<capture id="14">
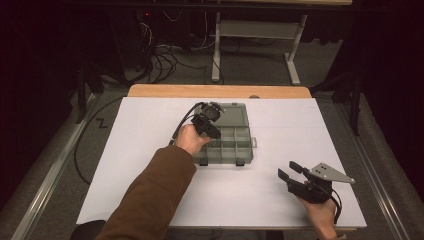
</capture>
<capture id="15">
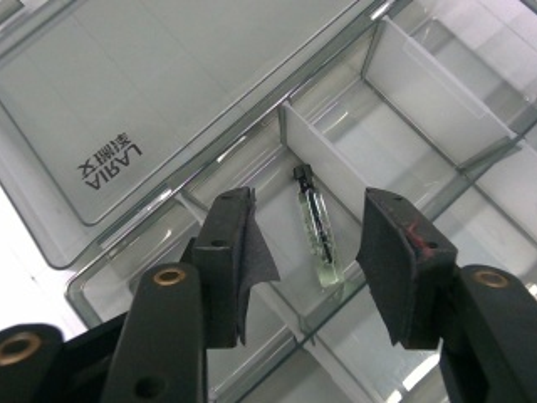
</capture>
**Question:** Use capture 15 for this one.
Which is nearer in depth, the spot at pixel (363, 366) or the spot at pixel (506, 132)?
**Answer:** the spot at pixel (506, 132)

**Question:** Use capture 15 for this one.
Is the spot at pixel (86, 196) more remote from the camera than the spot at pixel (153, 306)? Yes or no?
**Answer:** yes

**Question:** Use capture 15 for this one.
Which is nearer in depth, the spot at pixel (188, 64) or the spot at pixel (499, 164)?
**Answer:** the spot at pixel (499, 164)

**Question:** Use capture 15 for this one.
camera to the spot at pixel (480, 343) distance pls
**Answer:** roughly 58 mm

